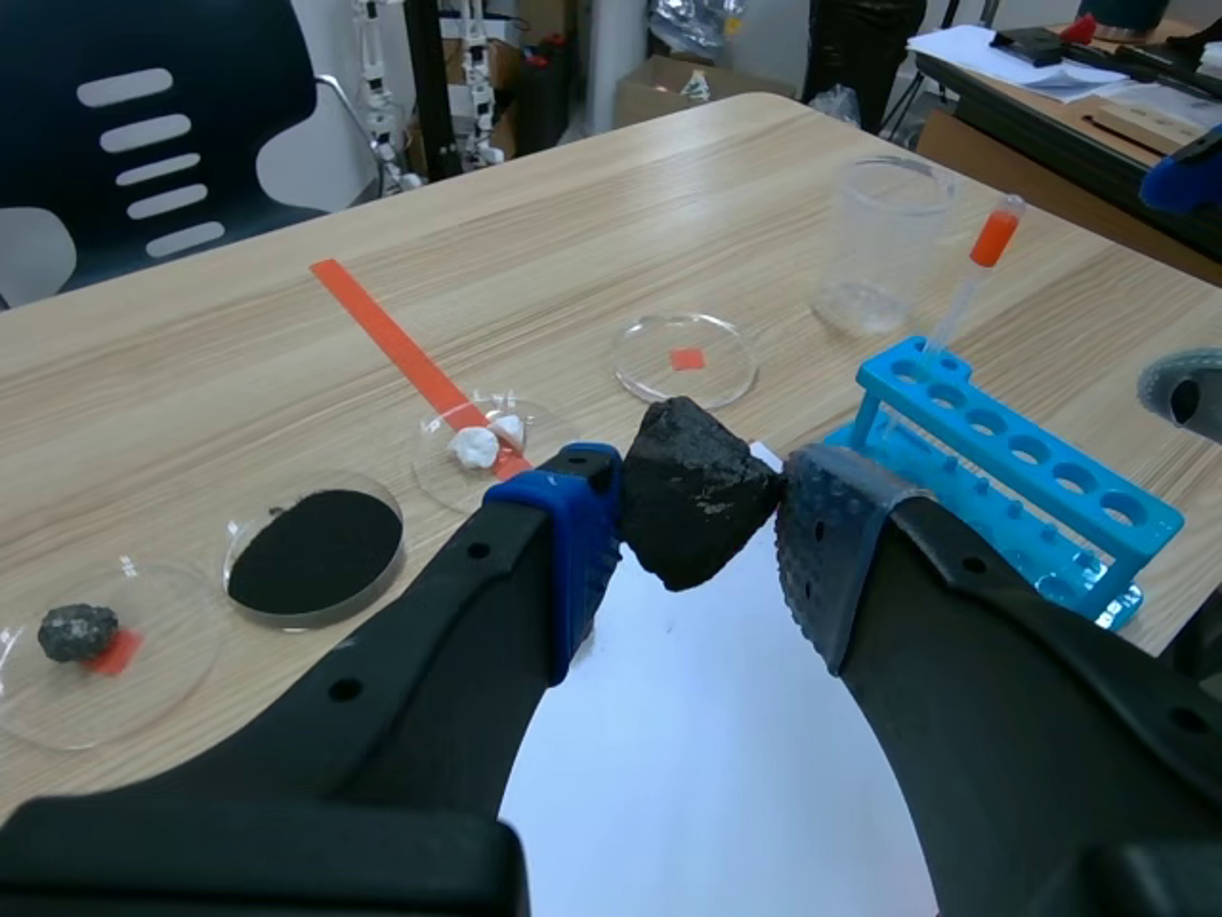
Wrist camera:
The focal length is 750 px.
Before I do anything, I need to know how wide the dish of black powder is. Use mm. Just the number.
83
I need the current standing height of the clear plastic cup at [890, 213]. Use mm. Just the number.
94
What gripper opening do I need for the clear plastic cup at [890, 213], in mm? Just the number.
70
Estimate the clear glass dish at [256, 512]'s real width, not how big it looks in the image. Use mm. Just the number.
88
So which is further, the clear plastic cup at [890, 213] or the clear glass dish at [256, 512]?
clear plastic cup
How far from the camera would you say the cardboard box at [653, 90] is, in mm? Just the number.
2431
